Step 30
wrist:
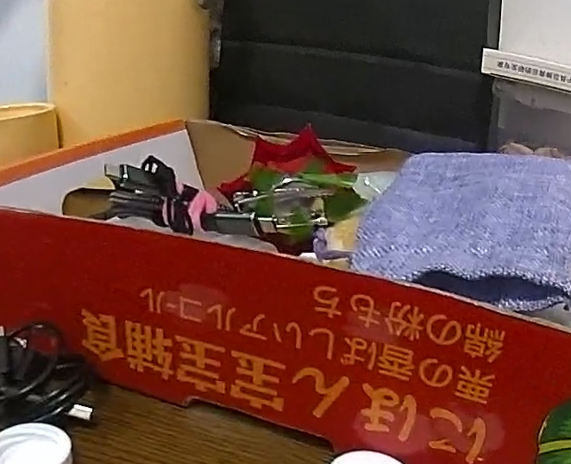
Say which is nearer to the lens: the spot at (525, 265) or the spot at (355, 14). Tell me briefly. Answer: The spot at (525, 265), I think.
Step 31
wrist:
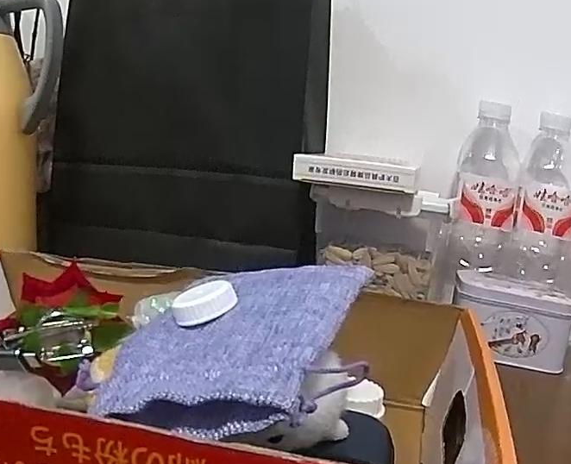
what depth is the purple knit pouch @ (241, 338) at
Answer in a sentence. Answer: The purple knit pouch @ (241, 338) sits about 246 mm away.
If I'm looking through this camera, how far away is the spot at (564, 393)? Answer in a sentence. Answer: The camera is 466 mm from the spot at (564, 393).
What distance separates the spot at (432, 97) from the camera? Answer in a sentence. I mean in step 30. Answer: The camera is 553 mm from the spot at (432, 97).
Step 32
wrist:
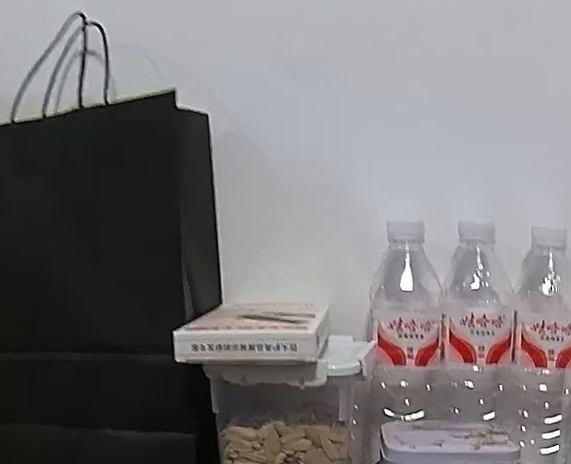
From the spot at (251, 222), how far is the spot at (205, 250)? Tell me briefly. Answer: About 65 mm apart.
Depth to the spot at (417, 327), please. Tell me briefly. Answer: 517 mm, roughly.
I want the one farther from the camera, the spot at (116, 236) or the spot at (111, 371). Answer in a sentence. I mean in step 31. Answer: The spot at (116, 236) is more distant.
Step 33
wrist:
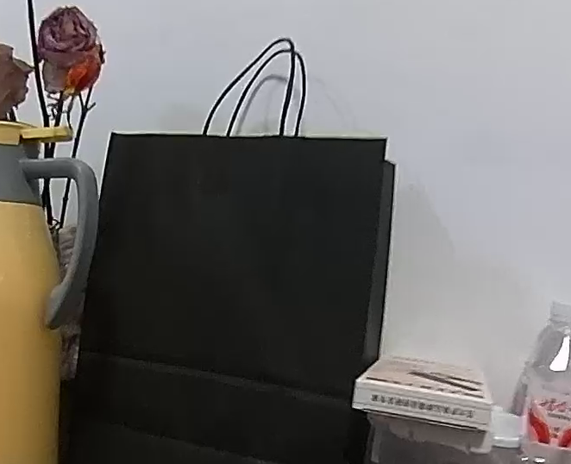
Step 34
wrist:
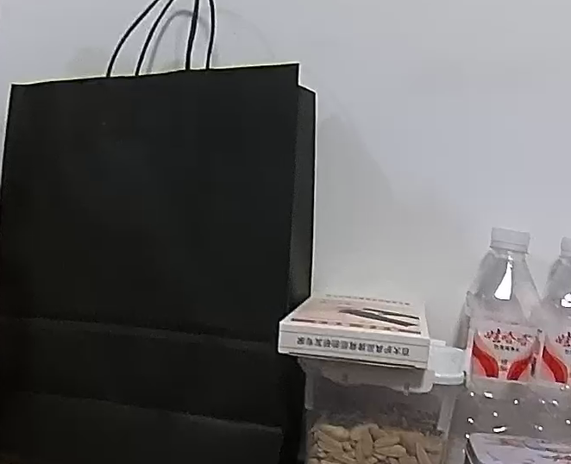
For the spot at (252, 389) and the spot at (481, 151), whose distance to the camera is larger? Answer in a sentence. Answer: The spot at (481, 151) lies farther out.
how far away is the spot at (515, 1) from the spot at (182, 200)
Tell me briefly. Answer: Looks like 350 mm.
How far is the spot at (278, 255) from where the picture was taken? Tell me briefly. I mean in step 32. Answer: Close to 585 mm.
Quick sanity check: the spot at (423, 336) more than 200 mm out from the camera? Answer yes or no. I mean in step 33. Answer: yes
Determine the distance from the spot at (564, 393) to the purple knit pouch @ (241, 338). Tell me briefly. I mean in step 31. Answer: Around 335 mm, point to point.
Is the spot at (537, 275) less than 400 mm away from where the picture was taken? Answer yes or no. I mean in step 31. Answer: no
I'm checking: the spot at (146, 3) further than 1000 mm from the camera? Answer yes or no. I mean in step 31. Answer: no
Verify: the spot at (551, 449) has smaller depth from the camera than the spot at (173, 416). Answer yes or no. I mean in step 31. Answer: no
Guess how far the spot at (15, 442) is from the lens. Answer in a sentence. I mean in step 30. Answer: That's 193 mm.
